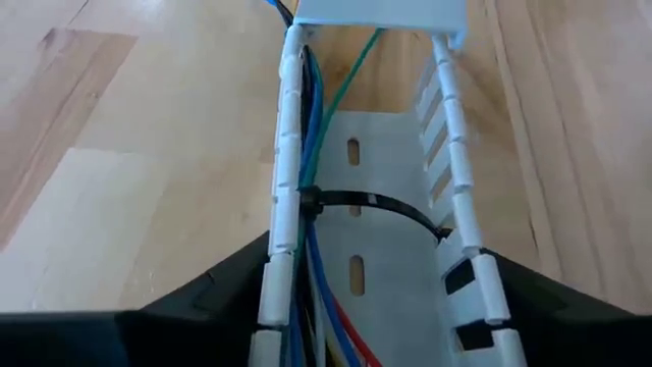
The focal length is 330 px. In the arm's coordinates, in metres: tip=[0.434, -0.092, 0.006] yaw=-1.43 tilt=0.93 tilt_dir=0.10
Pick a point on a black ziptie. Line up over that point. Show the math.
Black ziptie: at (386, 203)
Where the gripper would land: (359, 244)
Error right in the image: about 0.008 m
Error up in the image: about 0.010 m
Image right, in the arm's axes = (cos(yaw), sin(yaw)) = (cos(-1.43), sin(-1.43)) = (0.140, -0.990)
Image up, in the arm's axes = (-sin(yaw), cos(yaw)) = (0.990, 0.140)
Move = error right * image right + error up * image up = 0.008 * (0.140, -0.990) + 0.010 * (0.990, 0.140) = (0.011, -0.007) m
Goal = tip + move = (0.434, -0.092) + (0.011, -0.007) = (0.445, -0.099) m
Distance to move = sqrt(0.011^2 + (-0.007)^2) = 0.013 m
Lined up to begin with (within 0.02 m)? 0.013 < 0.02, so yes
